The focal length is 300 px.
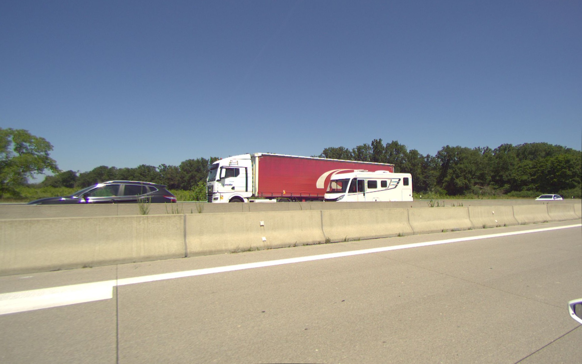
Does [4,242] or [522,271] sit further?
[522,271]

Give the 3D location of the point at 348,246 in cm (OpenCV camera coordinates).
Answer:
(131, 143, 713)

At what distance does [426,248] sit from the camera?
7144mm

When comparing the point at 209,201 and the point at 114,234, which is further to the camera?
the point at 209,201

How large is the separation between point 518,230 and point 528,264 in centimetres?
556

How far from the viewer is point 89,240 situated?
5339 mm

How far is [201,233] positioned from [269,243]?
5.17ft

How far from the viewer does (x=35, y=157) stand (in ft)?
148

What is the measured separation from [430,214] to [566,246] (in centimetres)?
358

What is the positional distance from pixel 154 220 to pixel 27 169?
52192 millimetres

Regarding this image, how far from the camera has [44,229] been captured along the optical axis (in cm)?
503

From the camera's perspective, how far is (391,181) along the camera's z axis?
72.0ft

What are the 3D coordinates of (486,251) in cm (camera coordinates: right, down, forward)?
(453, 150, 697)

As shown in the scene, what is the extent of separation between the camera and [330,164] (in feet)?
78.3

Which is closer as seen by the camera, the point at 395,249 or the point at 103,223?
the point at 103,223

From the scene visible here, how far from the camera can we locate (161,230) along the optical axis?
597 cm

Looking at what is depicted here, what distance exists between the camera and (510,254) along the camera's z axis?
6.76 m

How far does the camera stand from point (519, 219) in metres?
13.4

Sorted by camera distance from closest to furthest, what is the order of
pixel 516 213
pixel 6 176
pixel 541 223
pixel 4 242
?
1. pixel 4 242
2. pixel 541 223
3. pixel 516 213
4. pixel 6 176

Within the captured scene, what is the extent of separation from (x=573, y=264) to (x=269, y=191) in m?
16.8

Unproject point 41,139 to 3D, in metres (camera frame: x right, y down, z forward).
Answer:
(-39.49, -6.73, 46.87)

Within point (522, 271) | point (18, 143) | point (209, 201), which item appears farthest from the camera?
point (18, 143)

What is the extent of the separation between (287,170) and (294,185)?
1.18 metres
